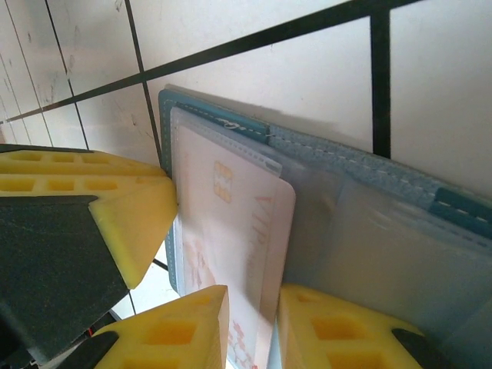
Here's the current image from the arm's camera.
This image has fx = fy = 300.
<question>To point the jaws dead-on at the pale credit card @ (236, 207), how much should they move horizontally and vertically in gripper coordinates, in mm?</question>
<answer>Left 5 millimetres, then up 27 millimetres.</answer>
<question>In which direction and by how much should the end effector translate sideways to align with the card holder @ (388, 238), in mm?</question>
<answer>Right 29 millimetres.</answer>
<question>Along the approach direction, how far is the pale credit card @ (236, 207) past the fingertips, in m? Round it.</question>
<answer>Roughly 0.01 metres.</answer>
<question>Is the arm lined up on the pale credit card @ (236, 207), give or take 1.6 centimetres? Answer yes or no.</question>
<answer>No.</answer>
